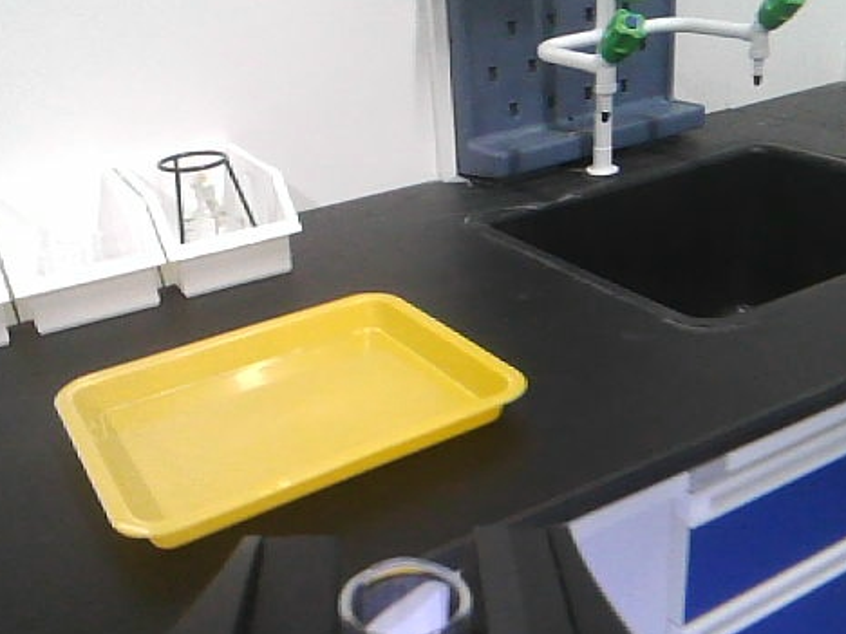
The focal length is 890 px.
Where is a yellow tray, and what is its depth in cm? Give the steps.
Position in the image: (197, 436)
Edges: (90, 477), (454, 332)
Size in the image = sqrt((454 - 90)^2 + (477 - 332)^2) = 392 px
True size ≈ 33.3 cm
Depth = focal length * true size / size in the image = 890 * 33.3 / 392 = 75.6 cm
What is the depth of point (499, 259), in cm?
104.2
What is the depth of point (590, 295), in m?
0.932
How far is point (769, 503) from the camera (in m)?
0.795
